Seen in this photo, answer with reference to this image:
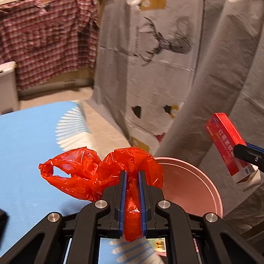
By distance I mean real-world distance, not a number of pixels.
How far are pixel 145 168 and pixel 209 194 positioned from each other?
0.312 metres

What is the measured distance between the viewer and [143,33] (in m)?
0.465

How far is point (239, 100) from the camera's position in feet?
1.014

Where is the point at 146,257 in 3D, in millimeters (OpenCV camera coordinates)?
(20, 183, 170)

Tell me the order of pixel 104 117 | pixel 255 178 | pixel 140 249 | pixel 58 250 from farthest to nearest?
1. pixel 104 117
2. pixel 140 249
3. pixel 255 178
4. pixel 58 250

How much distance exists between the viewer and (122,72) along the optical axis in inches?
27.24

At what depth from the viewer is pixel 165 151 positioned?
47.8 centimetres

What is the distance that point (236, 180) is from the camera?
0.170 m

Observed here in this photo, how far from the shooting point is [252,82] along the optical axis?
0.264 m

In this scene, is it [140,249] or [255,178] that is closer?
[255,178]

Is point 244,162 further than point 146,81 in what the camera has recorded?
No

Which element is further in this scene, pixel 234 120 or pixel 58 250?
pixel 234 120

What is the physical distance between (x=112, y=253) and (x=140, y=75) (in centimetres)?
56.4

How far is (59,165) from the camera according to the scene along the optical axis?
0.502 ft

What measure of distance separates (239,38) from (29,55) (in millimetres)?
1165

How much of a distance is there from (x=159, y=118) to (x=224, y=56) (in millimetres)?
345

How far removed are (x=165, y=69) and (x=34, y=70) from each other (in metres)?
0.949

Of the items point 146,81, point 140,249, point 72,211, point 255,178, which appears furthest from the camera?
point 146,81

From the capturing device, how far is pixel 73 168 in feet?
0.491

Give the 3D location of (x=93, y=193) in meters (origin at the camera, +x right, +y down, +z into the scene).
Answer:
(-0.039, 0.061, 0.141)

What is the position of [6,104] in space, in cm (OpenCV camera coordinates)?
(-82.0, -18.4, 75.0)

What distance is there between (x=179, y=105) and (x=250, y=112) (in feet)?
0.816

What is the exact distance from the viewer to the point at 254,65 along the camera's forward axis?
0.249m
